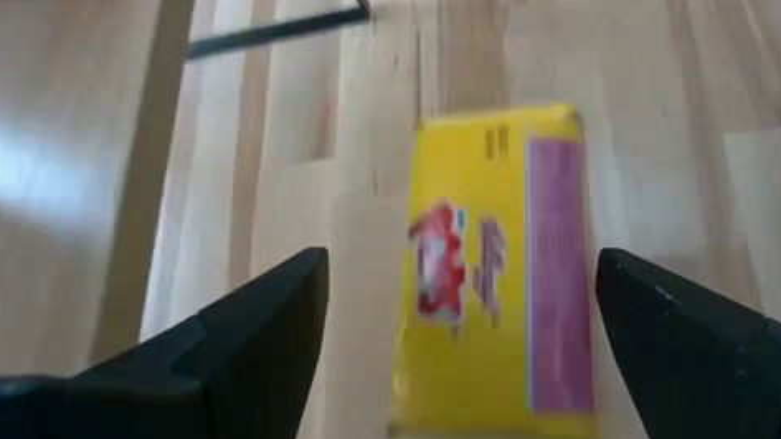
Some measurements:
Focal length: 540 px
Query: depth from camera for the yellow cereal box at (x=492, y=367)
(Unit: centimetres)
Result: 10.1 cm from the camera.
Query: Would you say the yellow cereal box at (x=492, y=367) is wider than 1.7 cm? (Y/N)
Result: Y.
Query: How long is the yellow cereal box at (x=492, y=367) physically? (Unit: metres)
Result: Roughly 0.065 m at its longest.
